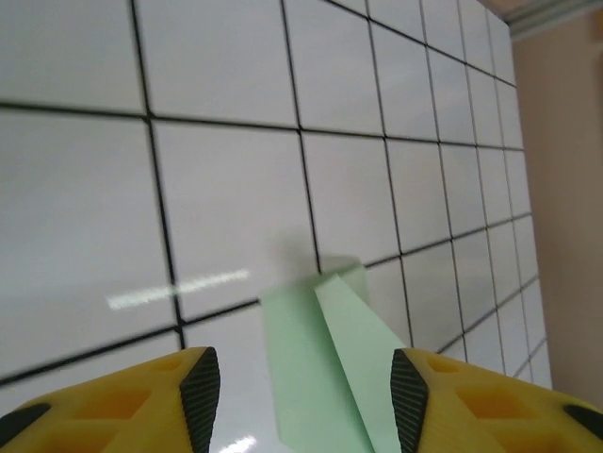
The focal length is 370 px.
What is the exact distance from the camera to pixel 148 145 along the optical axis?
0.17 meters

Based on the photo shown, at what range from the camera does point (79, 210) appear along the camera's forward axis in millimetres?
152

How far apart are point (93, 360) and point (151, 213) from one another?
0.07 metres

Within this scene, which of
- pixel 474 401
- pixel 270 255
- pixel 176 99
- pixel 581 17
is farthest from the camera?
pixel 581 17

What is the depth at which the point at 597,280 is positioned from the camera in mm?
603

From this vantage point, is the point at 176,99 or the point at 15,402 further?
the point at 176,99

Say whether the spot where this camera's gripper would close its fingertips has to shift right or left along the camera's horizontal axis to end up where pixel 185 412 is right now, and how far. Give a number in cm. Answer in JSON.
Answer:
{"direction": "left", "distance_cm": 2.3}

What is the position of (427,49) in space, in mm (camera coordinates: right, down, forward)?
(131, -184, 380)

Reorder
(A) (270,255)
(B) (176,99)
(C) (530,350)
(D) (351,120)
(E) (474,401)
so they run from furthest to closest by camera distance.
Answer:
(C) (530,350) > (D) (351,120) > (A) (270,255) > (B) (176,99) > (E) (474,401)

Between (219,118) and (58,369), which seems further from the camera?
(219,118)

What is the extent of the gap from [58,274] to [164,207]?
0.171 feet

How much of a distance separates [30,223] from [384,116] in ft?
0.86

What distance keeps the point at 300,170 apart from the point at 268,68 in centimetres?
6.5

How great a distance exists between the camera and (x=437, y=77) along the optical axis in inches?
15.34

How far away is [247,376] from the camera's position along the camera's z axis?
202 mm

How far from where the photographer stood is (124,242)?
0.16 metres

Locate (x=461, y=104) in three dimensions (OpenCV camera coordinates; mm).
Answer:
(186, -143, 427)

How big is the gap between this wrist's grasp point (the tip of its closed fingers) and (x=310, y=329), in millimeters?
146

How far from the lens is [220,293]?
0.20 meters

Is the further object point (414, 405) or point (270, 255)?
point (270, 255)

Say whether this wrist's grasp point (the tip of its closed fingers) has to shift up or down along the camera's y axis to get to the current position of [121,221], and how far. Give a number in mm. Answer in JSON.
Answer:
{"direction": "up", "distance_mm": 37}

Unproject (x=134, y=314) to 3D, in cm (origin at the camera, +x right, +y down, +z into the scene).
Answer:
(-7.3, 3.8, 16.4)

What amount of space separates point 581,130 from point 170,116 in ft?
2.21

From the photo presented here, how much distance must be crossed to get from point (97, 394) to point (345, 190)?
22.3cm

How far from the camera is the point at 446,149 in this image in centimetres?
39.1

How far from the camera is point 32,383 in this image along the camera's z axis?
0.450 feet

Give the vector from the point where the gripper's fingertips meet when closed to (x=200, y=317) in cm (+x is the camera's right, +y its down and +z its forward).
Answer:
(-5.1, 1.0, 9.2)
